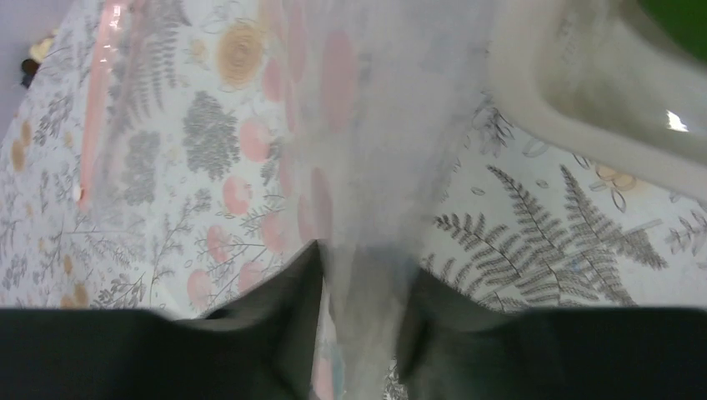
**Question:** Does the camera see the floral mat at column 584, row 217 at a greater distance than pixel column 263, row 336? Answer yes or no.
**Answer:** Yes

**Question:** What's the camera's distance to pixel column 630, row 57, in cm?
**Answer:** Its depth is about 12.7 cm.

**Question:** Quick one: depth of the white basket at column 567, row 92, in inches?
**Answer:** 5.5 in or so.

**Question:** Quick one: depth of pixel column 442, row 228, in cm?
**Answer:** 17.0 cm.

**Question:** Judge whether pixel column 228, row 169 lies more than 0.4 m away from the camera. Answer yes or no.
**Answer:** No

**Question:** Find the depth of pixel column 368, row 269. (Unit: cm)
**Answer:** It's roughly 18.8 cm from the lens.

